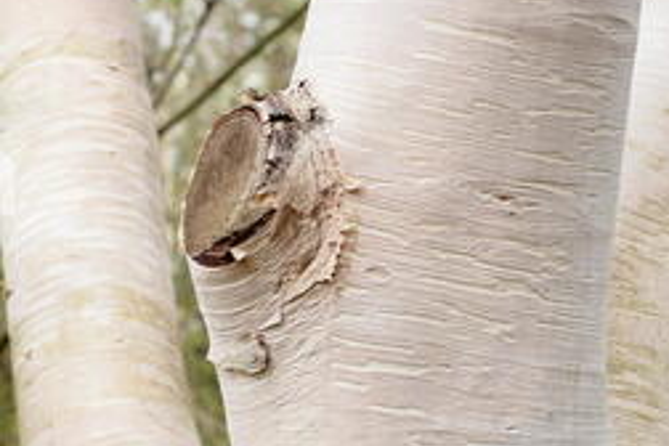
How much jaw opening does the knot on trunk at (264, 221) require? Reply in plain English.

Maybe 7.2 cm.

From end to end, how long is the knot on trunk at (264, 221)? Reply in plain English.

Estimated 13.0 cm.

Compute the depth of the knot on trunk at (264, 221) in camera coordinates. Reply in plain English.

117.6 cm.

